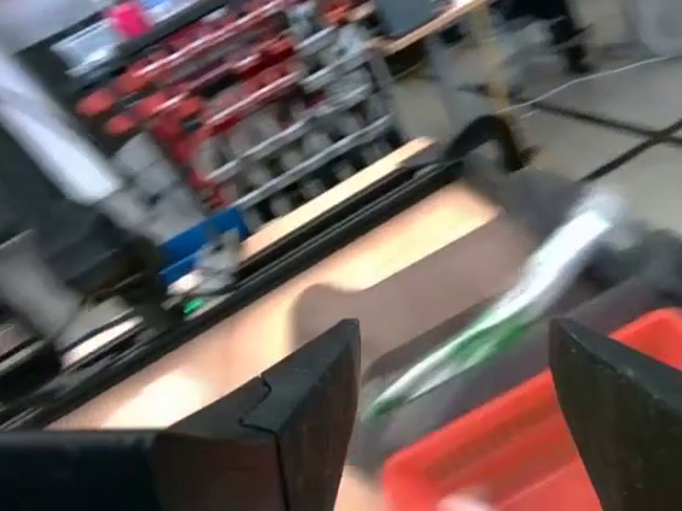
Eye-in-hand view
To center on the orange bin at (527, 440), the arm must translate right.
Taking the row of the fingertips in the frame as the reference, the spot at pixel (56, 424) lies below it.
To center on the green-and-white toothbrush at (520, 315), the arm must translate right.
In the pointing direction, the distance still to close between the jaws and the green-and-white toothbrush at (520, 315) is 109 millimetres.
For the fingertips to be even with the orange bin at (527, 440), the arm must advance 76 millimetres.
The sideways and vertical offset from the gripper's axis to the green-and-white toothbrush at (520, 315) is 45 millimetres right and 52 millimetres down.
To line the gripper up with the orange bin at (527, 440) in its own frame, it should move 46 millimetres right and 101 millimetres down.
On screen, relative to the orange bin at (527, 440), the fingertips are higher.
